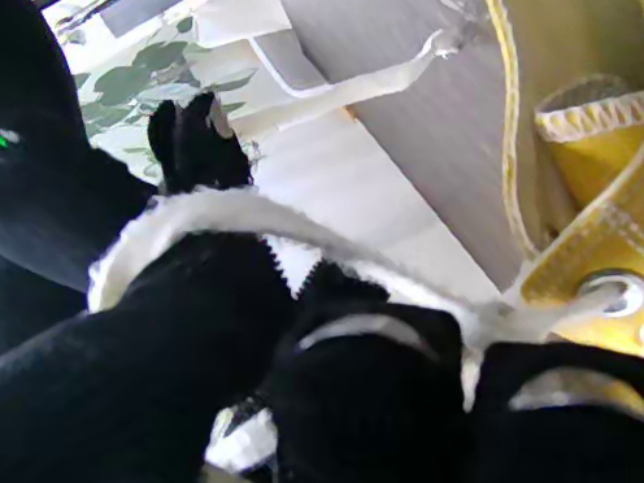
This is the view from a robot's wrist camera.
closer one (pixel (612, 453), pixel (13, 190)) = Pixel (612, 453)
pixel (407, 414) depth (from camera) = 2.8 inches
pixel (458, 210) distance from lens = 20.3 inches
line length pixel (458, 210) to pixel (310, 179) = 7.6 inches
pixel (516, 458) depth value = 2.6 inches
